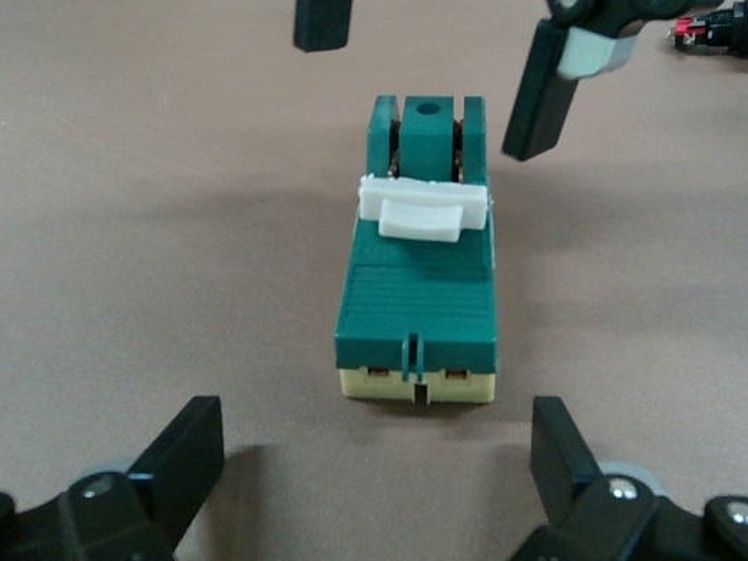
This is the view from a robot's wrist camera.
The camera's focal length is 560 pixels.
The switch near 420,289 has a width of 43 mm.
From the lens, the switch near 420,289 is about 159 mm away.
